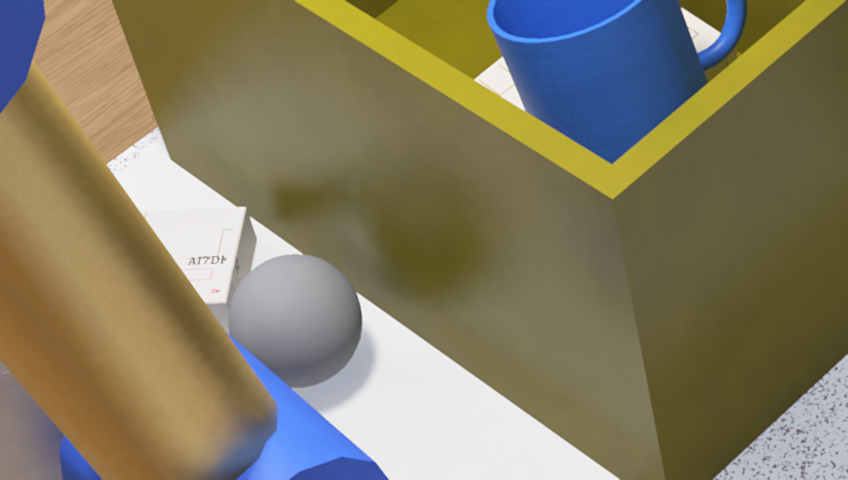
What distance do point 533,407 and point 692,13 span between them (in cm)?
27.5

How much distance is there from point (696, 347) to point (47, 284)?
0.324 metres

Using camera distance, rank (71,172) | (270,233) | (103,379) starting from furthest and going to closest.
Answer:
(270,233)
(103,379)
(71,172)

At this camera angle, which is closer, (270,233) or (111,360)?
(111,360)

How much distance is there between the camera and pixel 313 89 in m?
1.197

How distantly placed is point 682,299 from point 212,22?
0.284 meters

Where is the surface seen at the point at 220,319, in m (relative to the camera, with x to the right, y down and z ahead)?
(-0.104, 0.041, 1.310)

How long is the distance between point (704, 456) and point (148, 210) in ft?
1.198

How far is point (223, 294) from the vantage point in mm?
1302

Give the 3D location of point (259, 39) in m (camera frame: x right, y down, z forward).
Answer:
(-0.078, -0.095, 1.209)

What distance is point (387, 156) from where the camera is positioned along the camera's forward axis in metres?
1.180

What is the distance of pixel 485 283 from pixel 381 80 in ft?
0.381

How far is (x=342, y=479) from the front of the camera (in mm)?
1092

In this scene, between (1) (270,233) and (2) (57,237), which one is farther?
(1) (270,233)

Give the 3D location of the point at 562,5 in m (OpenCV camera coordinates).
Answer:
(0.069, -0.117, 1.277)

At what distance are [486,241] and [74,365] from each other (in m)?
0.243

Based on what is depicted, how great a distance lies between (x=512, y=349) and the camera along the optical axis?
1.212m

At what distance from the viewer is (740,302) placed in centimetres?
114.3

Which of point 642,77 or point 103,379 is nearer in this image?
point 103,379

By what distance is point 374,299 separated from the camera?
131.0cm

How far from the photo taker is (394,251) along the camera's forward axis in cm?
124.8

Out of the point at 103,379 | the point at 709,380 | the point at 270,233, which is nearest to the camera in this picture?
the point at 103,379

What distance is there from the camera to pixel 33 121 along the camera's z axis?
0.906 m
